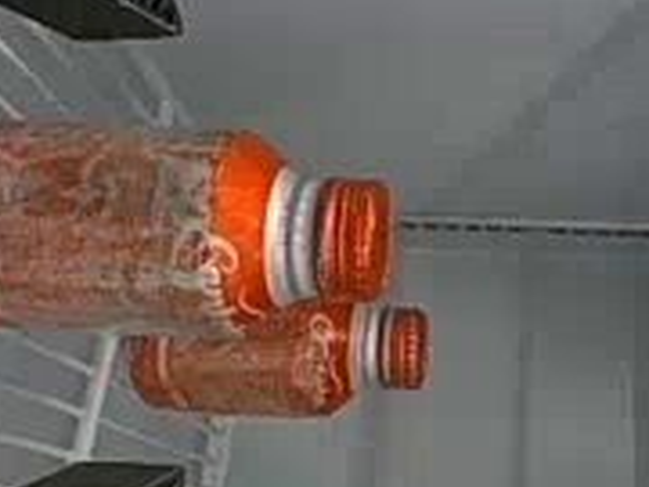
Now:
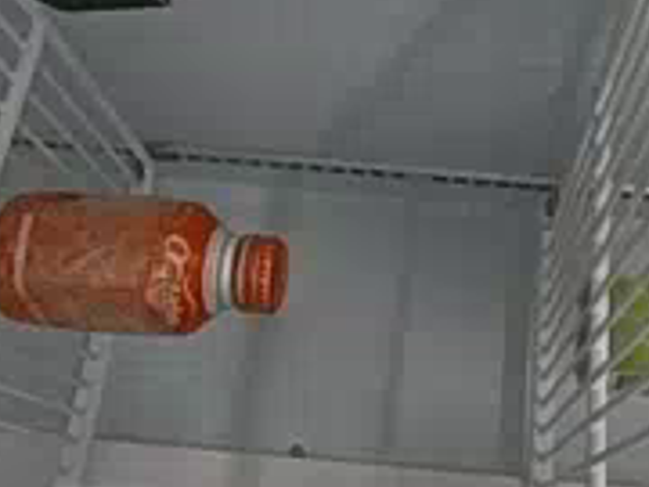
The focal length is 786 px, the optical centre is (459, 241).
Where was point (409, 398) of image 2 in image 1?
[539, 463]
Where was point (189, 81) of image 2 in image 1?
[307, 147]
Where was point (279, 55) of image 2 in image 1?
[403, 118]
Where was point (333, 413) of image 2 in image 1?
[461, 481]
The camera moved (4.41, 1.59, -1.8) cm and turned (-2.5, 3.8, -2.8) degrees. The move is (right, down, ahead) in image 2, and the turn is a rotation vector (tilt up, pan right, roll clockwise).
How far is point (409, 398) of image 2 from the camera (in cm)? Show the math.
Same point in image 1: (539, 463)
Lens distortion: small
Without the rotation = (539, 463) rotated by (2.5, -3.8, 2.8) degrees = (476, 428)
Parallax in x = 476 - 409 = 67 px
Pixels from centre = 476 - 459 = 17 px
Depth = (focal length * move right - pixels from centre * move ahead) / parallax = (786 * 4.41 - 17 * (-1.8)) / 67 = (3466.26 - (-30.6)) / 67 = 3496.86 / 67 = 52.2 cm
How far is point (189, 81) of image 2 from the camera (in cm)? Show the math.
Same point in image 1: (307, 147)
Lens distortion: small
Without the rotation = (307, 147) rotated by (2.5, -3.8, 2.8) degrees = (257, 102)
Parallax in x = 257 - 189 = 68 px
Pixels from centre = 257 - 459 = -202 px
Depth = (focal length * move right - pixels from centre * move ahead) / parallax = (786 * 4.41 - (-202) * (-1.8)) / 68 = (3466.26 - 363.6) / 68 = 3102.66 / 68 = 45.6 cm
